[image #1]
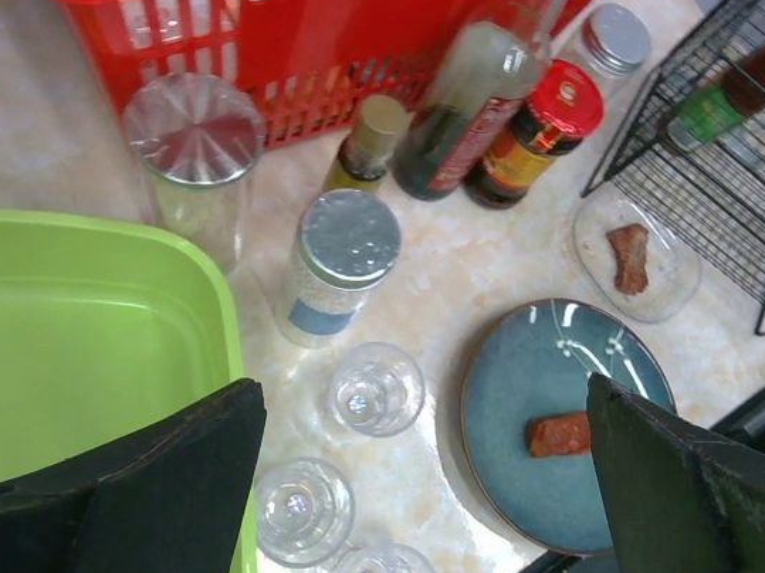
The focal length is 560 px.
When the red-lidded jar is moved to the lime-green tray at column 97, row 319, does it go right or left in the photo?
Left.
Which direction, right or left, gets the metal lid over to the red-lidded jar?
Right.
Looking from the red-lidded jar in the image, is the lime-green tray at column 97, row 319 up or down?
Down.
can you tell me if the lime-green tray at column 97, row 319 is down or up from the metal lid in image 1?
Down.
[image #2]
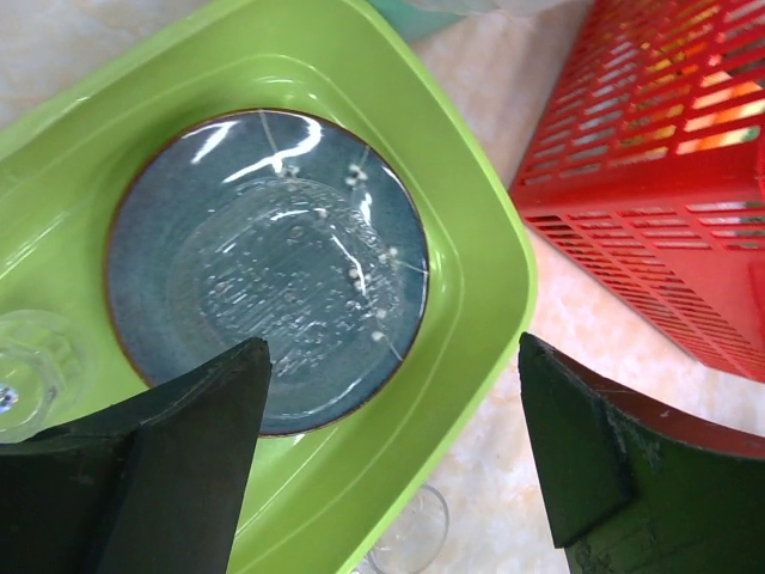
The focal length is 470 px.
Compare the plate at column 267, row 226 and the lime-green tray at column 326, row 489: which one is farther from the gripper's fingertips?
The lime-green tray.
